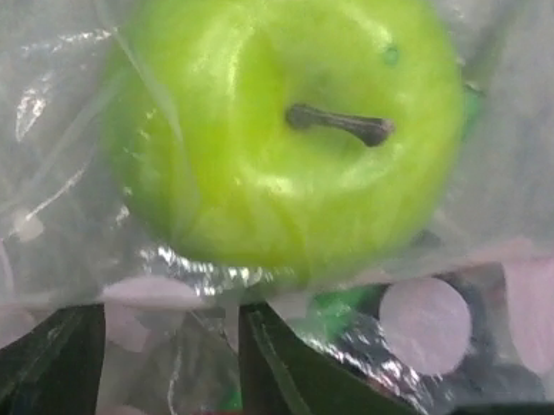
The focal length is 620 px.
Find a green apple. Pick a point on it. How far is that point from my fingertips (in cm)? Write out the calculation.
Where the fingertips would meet: pixel (167, 307), depth ~ 14.9 cm
Green apple: pixel (283, 119), depth ~ 12.3 cm
Forward = object depth - fingertip depth = 12.3 - 14.9 = -2.6 cm
Right of the fingertips ~ 2.4 cm
Down from the fingertips ~ -4.1 cm
Straight-line distance = sqrt(forward**2 + right**2 + down**2) = sqrt((-2.6)**2 + 2.4**2 + (-4.1)**2) = 5.4 cm
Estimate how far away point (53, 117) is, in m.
0.176
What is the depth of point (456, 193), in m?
0.194
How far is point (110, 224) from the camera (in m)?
0.184
